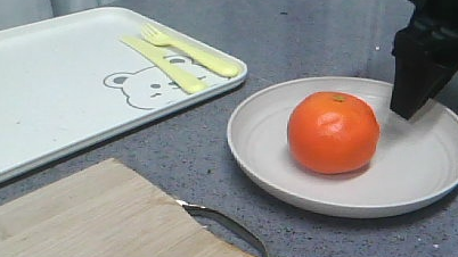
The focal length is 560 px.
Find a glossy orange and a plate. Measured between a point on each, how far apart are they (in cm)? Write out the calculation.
Glossy orange: pixel (334, 131), depth ~ 41.5 cm
Plate: pixel (422, 159), depth ~ 46.7 cm
Offset across the image ~ 8.0 cm
Depth offset = 46.7 - 41.5 = 5.2 cm
Distance = sqrt(offset across the image**2 + depth offset**2) = sqrt(8.0**2 + 5.2**2) = 9.5 cm
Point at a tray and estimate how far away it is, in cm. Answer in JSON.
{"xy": [19, 97], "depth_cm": 53.1}
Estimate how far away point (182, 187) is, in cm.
43.0
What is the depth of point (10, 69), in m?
0.579
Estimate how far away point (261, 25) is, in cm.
72.1
